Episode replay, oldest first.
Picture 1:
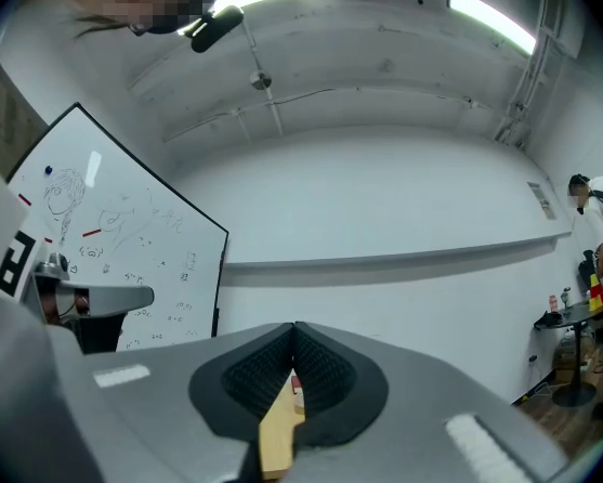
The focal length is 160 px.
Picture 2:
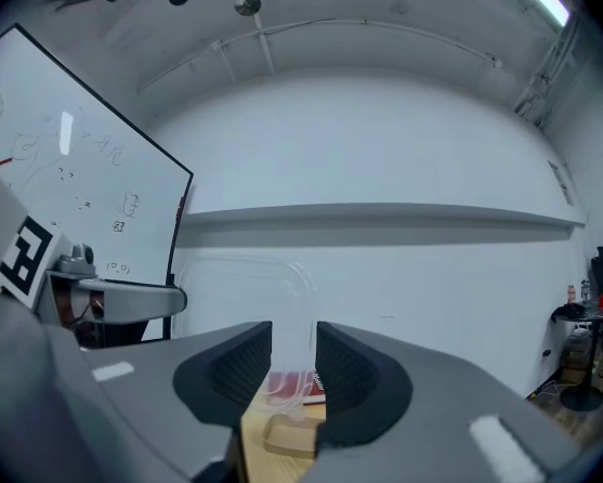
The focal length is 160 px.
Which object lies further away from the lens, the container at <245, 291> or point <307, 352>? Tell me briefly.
Looks like the container at <245, 291>.
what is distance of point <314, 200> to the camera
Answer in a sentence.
It's roughly 0.70 meters from the lens.
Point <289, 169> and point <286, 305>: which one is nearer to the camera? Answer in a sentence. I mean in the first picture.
That would be point <286, 305>.
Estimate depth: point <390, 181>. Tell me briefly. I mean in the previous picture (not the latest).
1.22 meters, roughly.
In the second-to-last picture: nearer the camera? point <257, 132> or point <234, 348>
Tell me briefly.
Point <234, 348>, by the look of it.
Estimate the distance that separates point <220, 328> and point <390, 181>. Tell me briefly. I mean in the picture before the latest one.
approx 1.79 meters
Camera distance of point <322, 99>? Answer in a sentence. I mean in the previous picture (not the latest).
It's roughly 1.43 meters from the lens.
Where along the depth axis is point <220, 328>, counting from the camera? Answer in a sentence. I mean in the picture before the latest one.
I'd estimate 1.08 meters.
